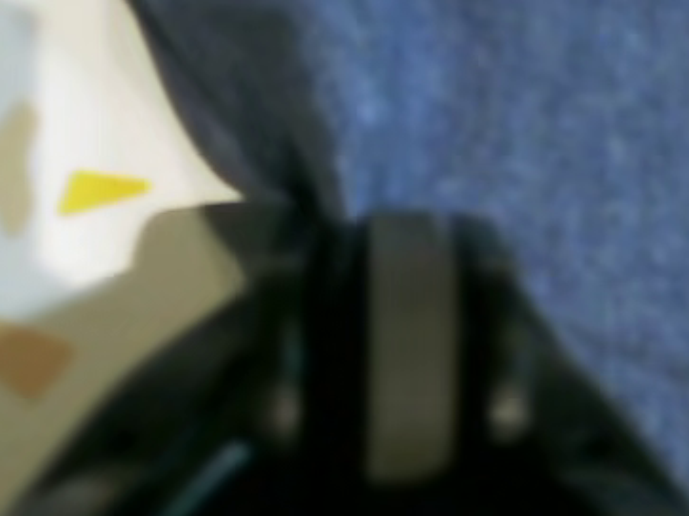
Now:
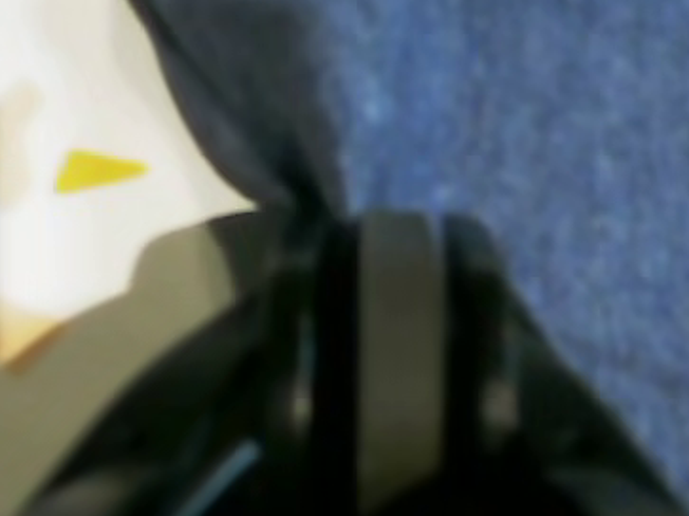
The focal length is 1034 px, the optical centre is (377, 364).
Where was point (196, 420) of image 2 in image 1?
on the gripper
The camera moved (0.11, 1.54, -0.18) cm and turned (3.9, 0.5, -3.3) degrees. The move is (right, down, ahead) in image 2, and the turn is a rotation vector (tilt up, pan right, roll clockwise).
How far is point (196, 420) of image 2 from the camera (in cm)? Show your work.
Match in image 1: it moves with the camera, so can't triangulate
Estimated depth ~ 9.0 cm
